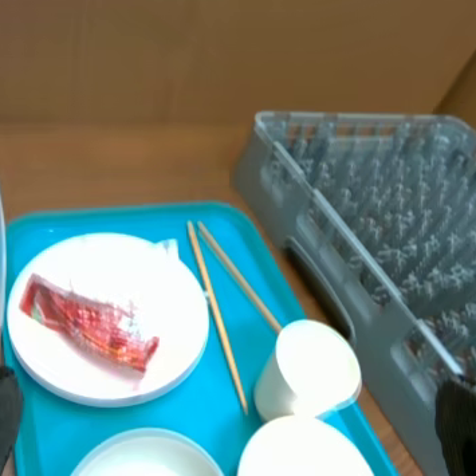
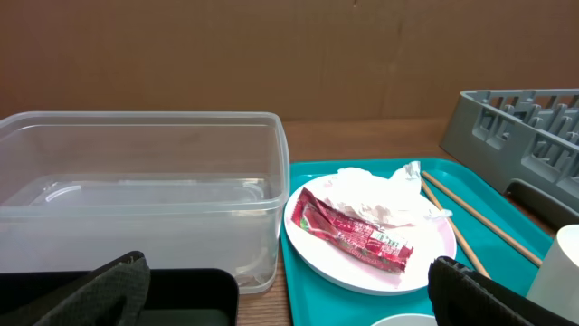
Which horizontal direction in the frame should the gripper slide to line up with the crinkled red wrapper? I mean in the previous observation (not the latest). left
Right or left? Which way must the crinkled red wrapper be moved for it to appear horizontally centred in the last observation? left
